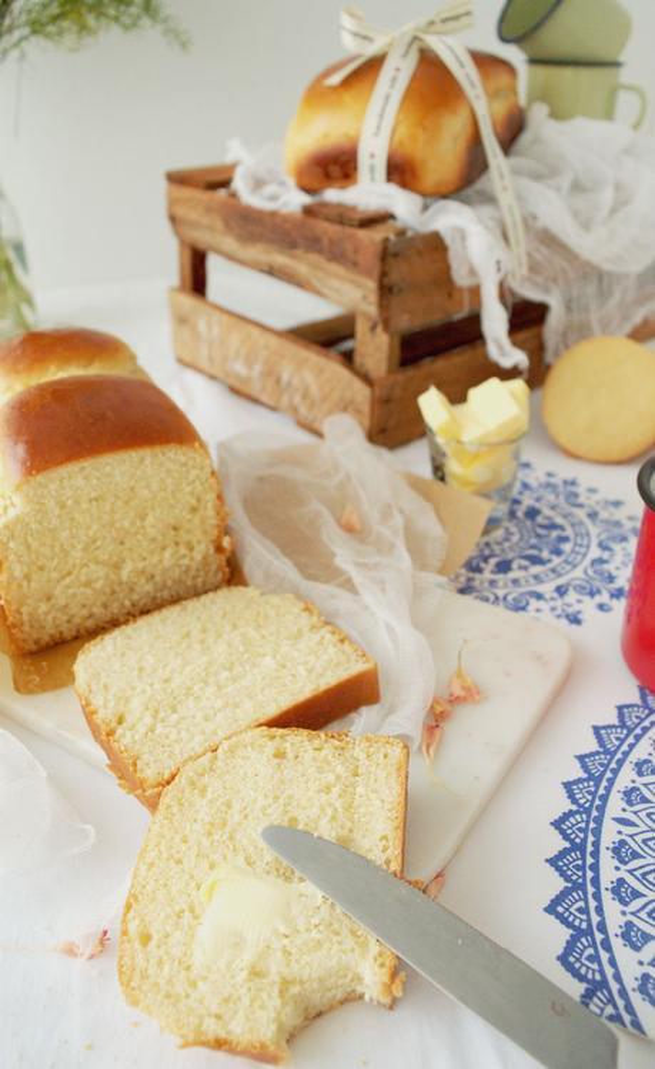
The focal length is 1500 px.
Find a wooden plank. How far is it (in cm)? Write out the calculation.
Location: (283, 246)
Endpoints: (169, 203), (377, 280)
Size in the image = √((377 - 169)² + (280 - 203)²) = 222 px
True size ≈ 17.0 cm
Depth = focal length × true size / size in the image = 1500 × 17.0 / 222 = 114.9 cm
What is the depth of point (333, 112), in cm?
110.9
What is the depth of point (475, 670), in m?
0.92
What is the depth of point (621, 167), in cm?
117.9
